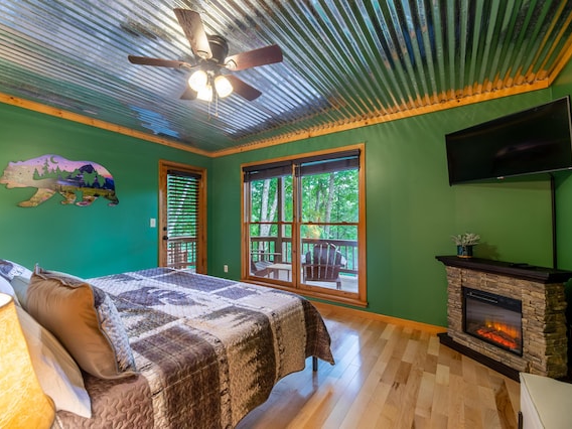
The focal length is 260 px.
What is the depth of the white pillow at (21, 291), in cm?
136.9
